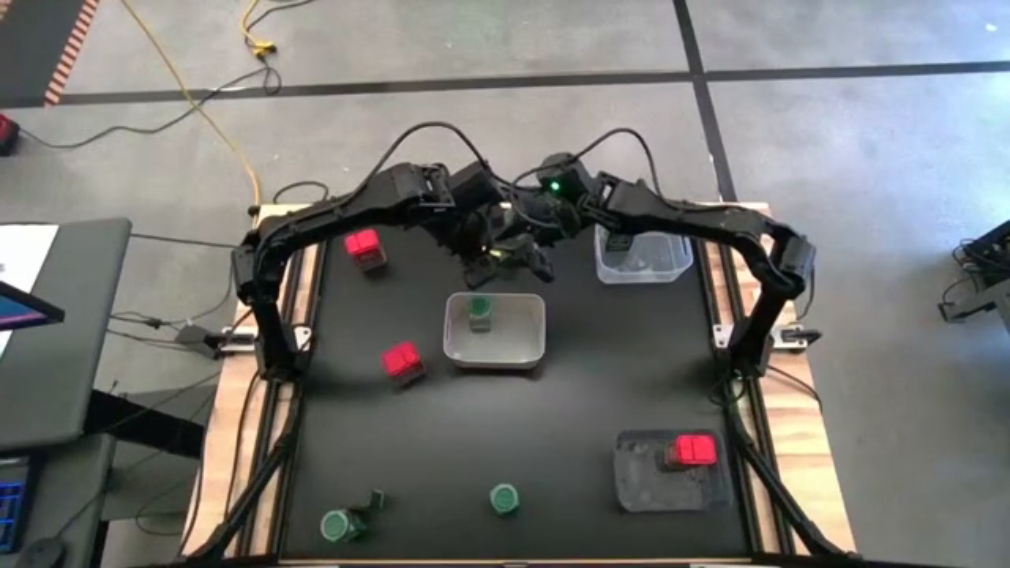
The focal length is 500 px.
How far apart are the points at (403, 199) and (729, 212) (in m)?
0.452
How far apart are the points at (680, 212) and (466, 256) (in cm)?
33.7
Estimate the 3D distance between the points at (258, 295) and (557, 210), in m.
0.475
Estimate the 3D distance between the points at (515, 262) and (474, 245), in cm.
8.8
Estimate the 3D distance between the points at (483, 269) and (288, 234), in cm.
28.5
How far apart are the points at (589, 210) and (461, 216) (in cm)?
19.7
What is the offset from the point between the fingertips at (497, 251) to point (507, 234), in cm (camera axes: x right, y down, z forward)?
1.7, -3.3, 0.9
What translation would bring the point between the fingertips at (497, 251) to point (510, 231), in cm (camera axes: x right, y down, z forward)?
2.3, -3.8, 0.4
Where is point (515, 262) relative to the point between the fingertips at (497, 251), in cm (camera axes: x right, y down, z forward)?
3.1, 2.2, -4.9
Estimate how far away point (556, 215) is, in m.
0.836
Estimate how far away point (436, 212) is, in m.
0.688
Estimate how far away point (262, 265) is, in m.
0.667
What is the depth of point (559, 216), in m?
0.831
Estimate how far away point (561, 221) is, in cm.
82.6
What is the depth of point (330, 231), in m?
0.671
